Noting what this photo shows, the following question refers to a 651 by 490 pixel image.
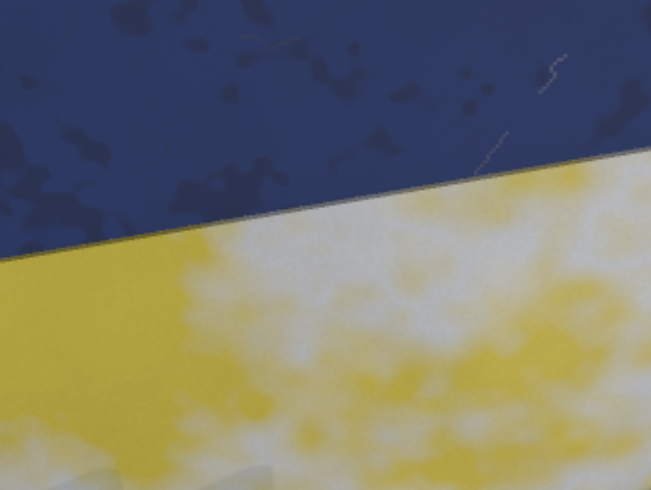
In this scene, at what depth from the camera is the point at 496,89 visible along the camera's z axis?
121 millimetres

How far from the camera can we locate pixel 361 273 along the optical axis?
0.137 metres

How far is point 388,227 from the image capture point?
0.433ft

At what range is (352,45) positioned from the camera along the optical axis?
4.67 inches

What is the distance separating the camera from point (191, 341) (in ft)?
0.475

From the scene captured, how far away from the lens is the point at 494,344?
144 millimetres

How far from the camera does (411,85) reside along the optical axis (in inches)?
4.78
